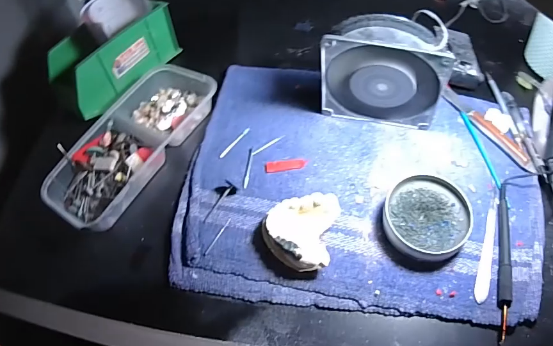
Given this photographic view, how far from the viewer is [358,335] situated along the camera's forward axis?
30.1 cm

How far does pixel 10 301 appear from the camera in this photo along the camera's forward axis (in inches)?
13.62

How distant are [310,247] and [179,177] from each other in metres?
0.17

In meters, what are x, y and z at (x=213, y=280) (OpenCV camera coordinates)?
(-0.057, 0.094, 0.338)

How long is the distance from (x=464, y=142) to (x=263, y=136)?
0.22m

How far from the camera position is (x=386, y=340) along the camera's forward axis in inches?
11.71

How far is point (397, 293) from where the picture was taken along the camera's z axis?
316 millimetres

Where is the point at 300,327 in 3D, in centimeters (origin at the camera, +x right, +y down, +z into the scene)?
(2.0, 12.8, 30.9)

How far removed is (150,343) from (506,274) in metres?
0.33

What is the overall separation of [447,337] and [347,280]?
0.10 metres

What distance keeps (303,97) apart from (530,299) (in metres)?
0.32

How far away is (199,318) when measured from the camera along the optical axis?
0.32 m

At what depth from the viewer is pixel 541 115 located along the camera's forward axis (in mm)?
419

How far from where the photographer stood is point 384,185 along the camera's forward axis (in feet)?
1.25

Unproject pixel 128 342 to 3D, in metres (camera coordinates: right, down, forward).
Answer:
(-0.134, 0.146, 0.310)

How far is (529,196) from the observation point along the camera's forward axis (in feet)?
1.16

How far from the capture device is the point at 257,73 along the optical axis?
1.569 feet

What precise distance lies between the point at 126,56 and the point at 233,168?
0.22m
